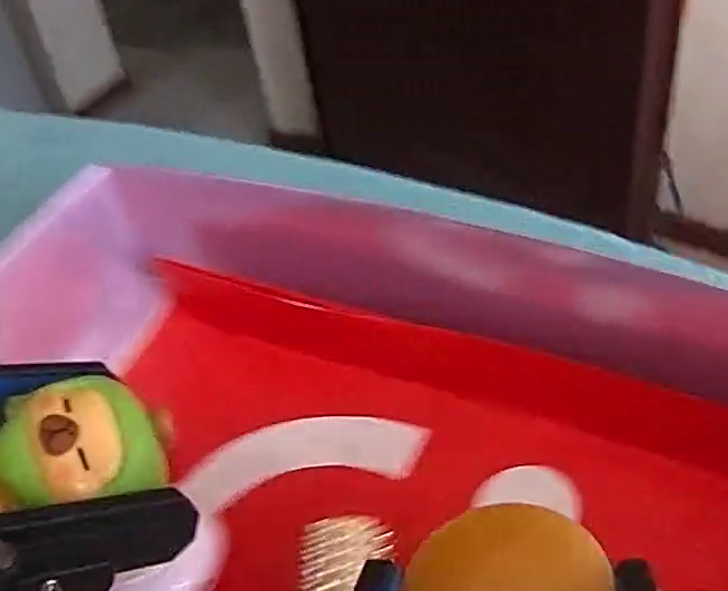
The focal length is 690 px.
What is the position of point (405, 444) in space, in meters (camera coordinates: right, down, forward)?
(0.013, 0.049, 0.220)

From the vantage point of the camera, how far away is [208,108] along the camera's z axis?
2112 mm

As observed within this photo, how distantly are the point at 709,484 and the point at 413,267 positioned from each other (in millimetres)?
113

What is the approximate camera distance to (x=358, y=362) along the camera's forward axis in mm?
240

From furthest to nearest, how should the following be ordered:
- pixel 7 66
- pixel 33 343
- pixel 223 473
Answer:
pixel 7 66
pixel 33 343
pixel 223 473

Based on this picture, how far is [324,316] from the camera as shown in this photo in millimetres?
235

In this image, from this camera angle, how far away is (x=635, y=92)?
785 millimetres

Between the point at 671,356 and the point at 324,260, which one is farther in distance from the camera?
the point at 324,260

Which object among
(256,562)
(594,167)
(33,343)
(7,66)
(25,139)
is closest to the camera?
(256,562)

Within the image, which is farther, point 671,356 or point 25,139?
point 25,139

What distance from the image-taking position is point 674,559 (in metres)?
0.17

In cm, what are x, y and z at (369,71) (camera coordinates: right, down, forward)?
(-0.4, -41.8, 123.1)

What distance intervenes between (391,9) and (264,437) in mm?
996

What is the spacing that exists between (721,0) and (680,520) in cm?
101.1

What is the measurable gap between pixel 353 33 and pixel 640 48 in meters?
0.60

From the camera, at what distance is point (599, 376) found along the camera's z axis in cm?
19.0

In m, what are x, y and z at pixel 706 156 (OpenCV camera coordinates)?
(0.600, -0.271, 1.107)

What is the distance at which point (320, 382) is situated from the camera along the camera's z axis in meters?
0.24

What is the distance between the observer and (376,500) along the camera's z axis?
0.683 feet

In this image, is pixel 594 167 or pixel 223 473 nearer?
pixel 223 473

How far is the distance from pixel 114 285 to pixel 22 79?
7.113 feet

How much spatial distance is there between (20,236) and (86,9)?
2.22 meters

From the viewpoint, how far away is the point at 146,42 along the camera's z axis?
109.32 inches
